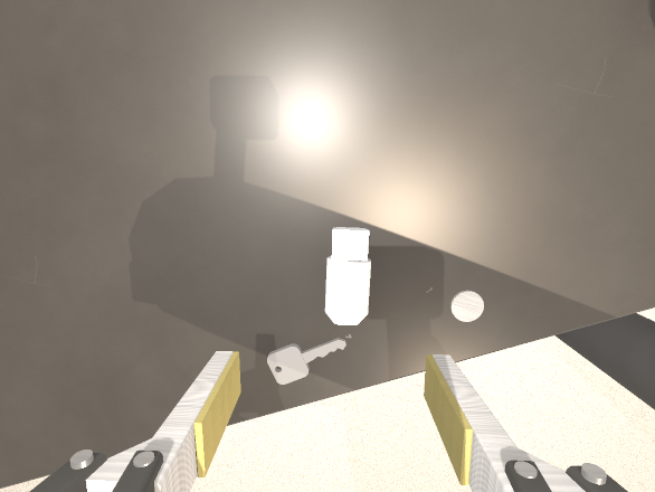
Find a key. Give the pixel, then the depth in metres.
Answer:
[298,359], 0.215 metres

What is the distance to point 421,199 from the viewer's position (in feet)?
0.65

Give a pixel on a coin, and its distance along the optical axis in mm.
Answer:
(466, 305), 208 mm

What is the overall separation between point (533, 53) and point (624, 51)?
43mm

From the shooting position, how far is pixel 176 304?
0.701 feet

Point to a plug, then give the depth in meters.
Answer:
(348,276), 0.194 meters

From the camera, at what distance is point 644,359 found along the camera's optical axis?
1.390 feet

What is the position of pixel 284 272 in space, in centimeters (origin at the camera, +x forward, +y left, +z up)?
(20.9, 2.5, -1.5)

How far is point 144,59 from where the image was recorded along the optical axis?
18.8 centimetres

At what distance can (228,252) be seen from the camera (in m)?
0.21

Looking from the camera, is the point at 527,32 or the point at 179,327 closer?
the point at 527,32

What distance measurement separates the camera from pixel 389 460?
1283 millimetres

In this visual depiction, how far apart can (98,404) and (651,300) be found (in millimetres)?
330

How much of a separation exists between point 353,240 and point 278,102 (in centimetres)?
8.2

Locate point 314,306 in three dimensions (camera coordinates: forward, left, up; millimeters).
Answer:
(212, 8, -35)

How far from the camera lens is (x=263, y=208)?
20.2 centimetres

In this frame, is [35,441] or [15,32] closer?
[15,32]

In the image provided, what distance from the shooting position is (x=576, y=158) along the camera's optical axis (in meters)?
0.19

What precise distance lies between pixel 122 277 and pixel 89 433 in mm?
108
